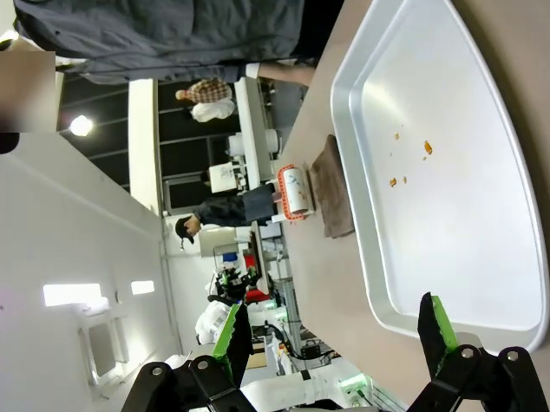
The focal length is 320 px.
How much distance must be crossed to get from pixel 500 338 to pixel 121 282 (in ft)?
13.257

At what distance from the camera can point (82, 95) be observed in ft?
16.900

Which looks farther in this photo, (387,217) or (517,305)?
(387,217)

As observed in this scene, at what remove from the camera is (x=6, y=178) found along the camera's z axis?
1648mm

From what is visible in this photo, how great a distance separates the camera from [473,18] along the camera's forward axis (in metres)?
0.183

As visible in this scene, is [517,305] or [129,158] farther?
[129,158]

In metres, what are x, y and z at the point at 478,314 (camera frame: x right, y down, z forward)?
(0.182, 0.095, 0.230)

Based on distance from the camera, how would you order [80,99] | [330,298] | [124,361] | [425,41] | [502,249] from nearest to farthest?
[502,249], [425,41], [330,298], [124,361], [80,99]

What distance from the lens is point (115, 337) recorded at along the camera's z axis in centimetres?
295.5

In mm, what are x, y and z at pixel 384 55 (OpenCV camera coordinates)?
(130, -179, 333)

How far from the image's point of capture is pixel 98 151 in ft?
17.191

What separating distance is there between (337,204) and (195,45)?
16.73 inches

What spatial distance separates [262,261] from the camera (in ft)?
7.848

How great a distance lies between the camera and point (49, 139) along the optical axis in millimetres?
2323

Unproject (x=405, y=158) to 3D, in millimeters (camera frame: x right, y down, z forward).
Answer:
(146, -54, 333)

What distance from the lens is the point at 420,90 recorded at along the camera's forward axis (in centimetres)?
28.2

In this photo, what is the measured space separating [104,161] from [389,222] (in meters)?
5.959

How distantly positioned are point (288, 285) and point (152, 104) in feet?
15.780

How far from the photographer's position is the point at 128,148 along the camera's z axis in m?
5.442

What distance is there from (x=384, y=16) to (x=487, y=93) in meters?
0.170

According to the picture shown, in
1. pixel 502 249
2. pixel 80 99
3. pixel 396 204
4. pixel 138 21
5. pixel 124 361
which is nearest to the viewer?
pixel 502 249

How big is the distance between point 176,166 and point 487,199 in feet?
20.593

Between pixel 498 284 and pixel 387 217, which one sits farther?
pixel 387 217
